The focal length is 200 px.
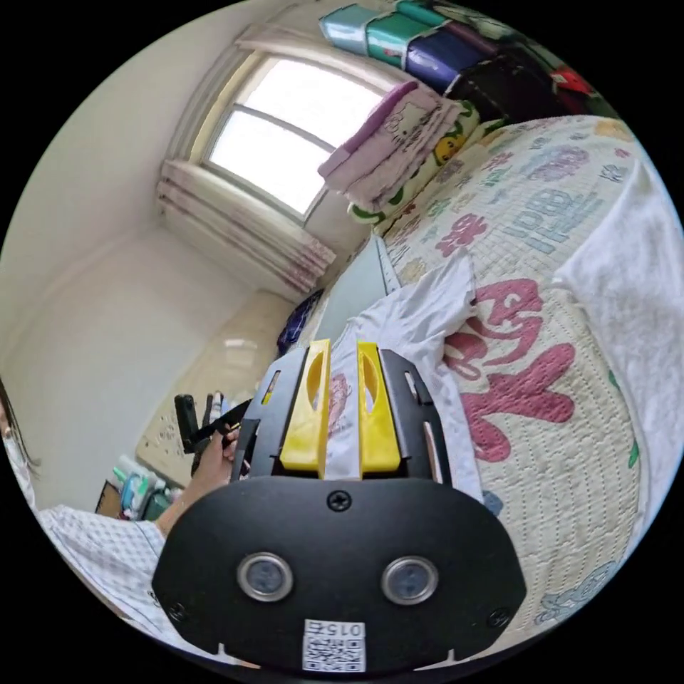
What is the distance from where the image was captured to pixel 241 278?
2509 millimetres

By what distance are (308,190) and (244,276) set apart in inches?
54.92

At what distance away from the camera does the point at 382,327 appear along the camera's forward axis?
1.658 feet

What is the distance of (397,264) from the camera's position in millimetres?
693

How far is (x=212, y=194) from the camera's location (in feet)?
5.30

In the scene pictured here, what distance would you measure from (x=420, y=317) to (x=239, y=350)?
1.91 meters

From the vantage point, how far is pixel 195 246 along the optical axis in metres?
2.24

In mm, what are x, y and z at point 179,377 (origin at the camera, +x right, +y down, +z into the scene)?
(-1449, 265, 1469)

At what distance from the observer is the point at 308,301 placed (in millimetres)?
2194

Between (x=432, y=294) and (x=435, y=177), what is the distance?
98.9cm

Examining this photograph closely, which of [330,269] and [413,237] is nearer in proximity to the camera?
[413,237]

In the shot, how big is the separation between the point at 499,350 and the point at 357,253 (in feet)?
6.38

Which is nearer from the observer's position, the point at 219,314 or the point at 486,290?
the point at 486,290

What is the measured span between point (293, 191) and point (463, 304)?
2.50 m

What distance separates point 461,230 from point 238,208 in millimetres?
2258

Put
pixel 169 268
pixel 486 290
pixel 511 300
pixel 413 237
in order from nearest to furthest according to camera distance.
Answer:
pixel 511 300
pixel 486 290
pixel 413 237
pixel 169 268

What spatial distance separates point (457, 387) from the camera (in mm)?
256

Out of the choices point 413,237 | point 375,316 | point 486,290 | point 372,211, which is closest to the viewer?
point 486,290

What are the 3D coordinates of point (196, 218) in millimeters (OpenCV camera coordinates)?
(-1810, -1625, 1843)

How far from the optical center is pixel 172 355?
5.002ft

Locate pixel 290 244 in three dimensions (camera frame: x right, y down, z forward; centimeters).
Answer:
(-52.6, -108.8, 194.4)

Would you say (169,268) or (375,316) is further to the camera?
(169,268)

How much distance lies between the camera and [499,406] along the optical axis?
0.622 feet
